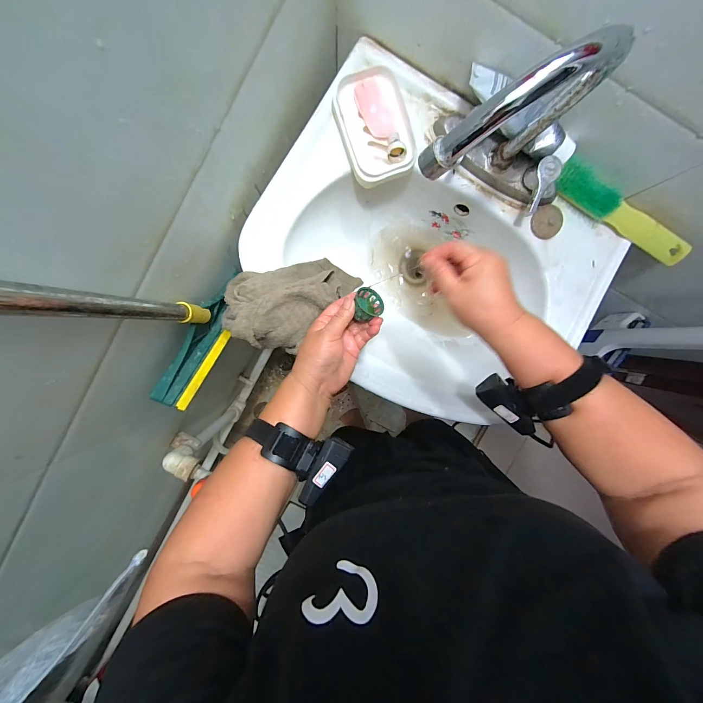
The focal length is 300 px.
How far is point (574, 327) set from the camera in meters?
0.439

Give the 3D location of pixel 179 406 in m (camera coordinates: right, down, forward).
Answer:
(-0.217, 0.069, 0.380)

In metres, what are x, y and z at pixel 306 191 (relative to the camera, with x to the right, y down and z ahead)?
(-0.059, -0.212, 0.401)

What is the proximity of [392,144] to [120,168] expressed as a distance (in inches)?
11.22

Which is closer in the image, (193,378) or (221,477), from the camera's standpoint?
(221,477)

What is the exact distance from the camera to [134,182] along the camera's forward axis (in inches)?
9.24

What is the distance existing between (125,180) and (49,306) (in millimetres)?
113

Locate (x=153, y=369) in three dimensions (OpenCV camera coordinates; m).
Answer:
(-0.262, 0.024, 0.400)

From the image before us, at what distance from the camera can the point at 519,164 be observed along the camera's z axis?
1.268 ft

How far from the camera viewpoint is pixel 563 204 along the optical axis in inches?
16.44

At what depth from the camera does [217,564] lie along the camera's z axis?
24.6 centimetres

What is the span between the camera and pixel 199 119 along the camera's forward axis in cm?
25.2

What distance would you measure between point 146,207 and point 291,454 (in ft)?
0.822

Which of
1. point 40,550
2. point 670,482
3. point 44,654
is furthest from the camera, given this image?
point 40,550

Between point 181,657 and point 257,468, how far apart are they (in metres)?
0.125

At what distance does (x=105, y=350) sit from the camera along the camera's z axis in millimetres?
288

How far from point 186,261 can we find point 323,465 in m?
0.267

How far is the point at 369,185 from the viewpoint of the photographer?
387 mm

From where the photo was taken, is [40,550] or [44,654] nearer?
[44,654]

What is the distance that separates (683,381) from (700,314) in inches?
19.41

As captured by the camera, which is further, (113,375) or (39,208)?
(113,375)

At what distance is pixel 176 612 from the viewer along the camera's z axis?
0.210 m

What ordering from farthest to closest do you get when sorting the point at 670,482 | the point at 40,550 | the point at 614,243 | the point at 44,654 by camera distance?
the point at 614,243 > the point at 40,550 > the point at 670,482 > the point at 44,654
